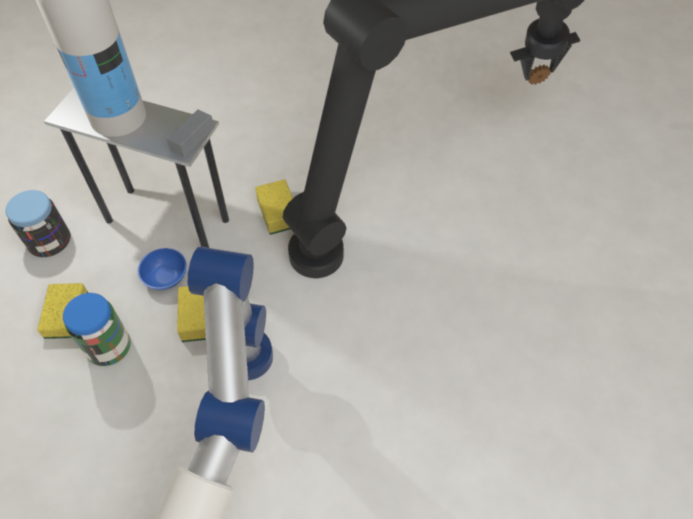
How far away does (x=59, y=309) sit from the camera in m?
1.123

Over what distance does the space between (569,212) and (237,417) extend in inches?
31.39

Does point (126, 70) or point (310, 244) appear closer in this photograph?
point (126, 70)

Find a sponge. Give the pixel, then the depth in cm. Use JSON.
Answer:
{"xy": [273, 204], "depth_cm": 124.2}

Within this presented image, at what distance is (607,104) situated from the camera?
1449 millimetres

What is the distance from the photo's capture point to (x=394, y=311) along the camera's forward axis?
1.158 meters

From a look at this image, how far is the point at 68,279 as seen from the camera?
1.194m

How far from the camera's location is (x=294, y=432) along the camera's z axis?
1037 millimetres

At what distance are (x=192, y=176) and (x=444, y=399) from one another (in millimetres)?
665

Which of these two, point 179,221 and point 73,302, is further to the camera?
point 179,221

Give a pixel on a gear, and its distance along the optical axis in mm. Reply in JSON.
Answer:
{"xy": [539, 74], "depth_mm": 1239}

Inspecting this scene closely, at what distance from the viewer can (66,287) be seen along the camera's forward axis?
1.147 meters

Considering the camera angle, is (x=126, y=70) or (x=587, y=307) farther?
(x=587, y=307)

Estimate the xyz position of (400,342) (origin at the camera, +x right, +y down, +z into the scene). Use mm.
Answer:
(91, 141, 1124)

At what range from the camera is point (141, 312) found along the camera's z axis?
3.792 ft

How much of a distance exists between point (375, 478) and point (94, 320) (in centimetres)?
48.8

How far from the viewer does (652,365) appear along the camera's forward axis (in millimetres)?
1101

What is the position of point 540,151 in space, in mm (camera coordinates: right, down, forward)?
(401, -225, 1371)

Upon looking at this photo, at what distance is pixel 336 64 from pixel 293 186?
17.31 inches
